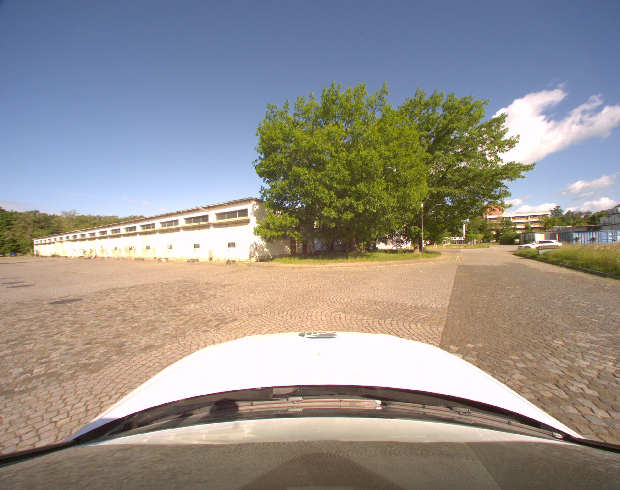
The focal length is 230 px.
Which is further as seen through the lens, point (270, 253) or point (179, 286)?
point (270, 253)

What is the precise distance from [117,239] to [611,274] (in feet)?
176

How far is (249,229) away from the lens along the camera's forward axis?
829 inches

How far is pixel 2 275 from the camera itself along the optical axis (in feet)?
49.5

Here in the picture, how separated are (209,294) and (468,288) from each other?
8.40 m

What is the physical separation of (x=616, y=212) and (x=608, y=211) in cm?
211

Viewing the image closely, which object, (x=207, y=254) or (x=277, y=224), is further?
(x=207, y=254)

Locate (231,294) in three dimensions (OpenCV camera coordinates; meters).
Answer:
(-2.65, 1.58, 7.37)

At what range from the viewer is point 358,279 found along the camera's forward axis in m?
10.1

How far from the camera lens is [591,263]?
41.7 ft

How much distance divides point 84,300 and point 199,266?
11.3 meters

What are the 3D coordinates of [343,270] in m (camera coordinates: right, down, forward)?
(1.76, 1.60, 13.95)

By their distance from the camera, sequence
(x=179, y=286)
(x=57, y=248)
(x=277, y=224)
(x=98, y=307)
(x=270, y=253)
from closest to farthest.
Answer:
1. (x=98, y=307)
2. (x=179, y=286)
3. (x=277, y=224)
4. (x=270, y=253)
5. (x=57, y=248)

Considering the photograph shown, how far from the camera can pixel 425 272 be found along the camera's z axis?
1182 centimetres

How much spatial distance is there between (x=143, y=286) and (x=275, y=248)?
545 inches

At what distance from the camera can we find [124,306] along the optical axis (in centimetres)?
606

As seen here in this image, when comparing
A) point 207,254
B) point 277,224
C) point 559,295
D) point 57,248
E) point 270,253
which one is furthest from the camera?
point 57,248

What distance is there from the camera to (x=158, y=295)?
290 inches

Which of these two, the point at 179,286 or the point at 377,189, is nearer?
the point at 179,286

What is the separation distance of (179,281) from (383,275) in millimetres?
9519

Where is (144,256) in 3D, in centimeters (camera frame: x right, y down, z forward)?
(-2407, 177, 3279)

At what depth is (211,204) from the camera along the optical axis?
23.5m

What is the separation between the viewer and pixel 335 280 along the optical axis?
9846 millimetres
